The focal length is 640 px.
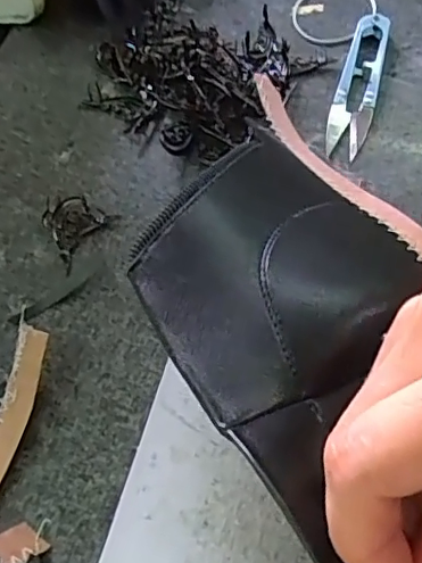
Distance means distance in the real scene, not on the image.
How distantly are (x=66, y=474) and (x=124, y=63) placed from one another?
0.763 feet

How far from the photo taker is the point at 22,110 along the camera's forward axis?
1.260 feet

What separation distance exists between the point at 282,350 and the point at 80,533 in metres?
0.118

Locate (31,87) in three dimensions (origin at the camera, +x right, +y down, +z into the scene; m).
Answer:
(-0.108, -0.117, 0.396)

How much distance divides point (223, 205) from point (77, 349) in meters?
0.095

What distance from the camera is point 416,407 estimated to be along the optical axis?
13.0 centimetres

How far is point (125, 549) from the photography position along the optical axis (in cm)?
22.6

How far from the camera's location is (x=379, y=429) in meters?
0.133

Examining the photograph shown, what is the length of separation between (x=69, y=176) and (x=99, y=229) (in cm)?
4.3

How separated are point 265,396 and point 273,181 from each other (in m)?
0.120

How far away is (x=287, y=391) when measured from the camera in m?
0.198

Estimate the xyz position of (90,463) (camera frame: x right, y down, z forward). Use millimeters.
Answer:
(-49, 75, 270)

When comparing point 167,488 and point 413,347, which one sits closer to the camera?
point 413,347

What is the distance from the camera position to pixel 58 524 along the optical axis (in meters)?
0.259

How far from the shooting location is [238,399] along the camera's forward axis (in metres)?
0.192

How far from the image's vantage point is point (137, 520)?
0.754ft

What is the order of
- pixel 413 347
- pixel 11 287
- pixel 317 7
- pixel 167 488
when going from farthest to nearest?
pixel 317 7 → pixel 11 287 → pixel 167 488 → pixel 413 347

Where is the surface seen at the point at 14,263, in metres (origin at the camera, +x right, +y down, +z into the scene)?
(-0.098, -0.009, 0.328)

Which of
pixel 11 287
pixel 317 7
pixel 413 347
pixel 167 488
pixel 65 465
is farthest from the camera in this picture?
pixel 317 7

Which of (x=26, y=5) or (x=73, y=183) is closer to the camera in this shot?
(x=73, y=183)

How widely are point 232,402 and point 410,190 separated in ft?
0.581

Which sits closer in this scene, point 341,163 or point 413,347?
point 413,347

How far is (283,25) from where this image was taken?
392mm
